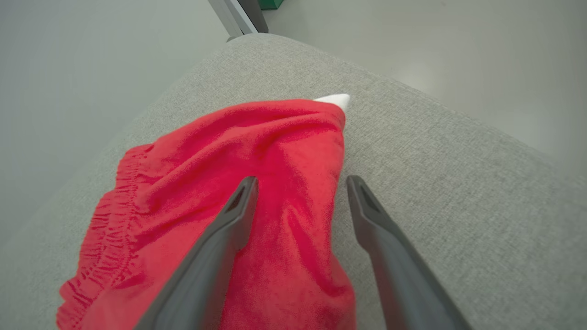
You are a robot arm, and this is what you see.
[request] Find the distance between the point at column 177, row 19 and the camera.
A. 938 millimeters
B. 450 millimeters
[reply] B.
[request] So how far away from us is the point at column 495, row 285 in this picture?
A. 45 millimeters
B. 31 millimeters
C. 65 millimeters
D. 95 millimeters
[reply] D.
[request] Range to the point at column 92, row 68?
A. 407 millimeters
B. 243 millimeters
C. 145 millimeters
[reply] A.
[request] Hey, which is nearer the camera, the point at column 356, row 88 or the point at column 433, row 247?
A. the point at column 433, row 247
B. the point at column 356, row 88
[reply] A.
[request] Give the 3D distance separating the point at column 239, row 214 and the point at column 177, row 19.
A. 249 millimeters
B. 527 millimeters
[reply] B.
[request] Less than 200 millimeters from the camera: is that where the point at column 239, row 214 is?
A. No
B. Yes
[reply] B.
